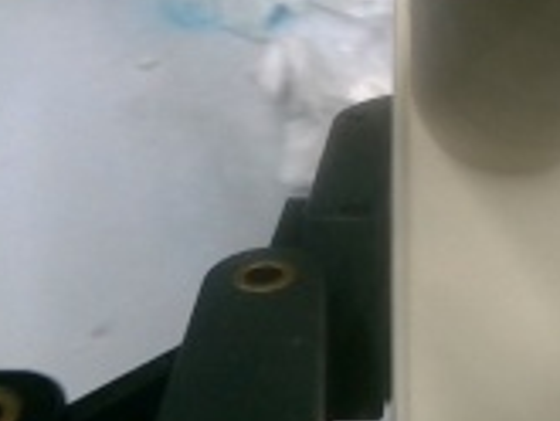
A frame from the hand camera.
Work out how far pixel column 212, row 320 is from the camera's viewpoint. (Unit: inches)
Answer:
2.7
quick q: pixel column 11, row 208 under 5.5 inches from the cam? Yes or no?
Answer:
no
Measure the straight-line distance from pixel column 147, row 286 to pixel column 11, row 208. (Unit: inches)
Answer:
2.1
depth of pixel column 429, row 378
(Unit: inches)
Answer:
2.9
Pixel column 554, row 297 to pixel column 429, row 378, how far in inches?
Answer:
0.6
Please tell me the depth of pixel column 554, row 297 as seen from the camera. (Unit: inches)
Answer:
2.9
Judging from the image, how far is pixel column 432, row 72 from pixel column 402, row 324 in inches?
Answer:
1.1
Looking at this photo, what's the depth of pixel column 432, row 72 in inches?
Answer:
3.2
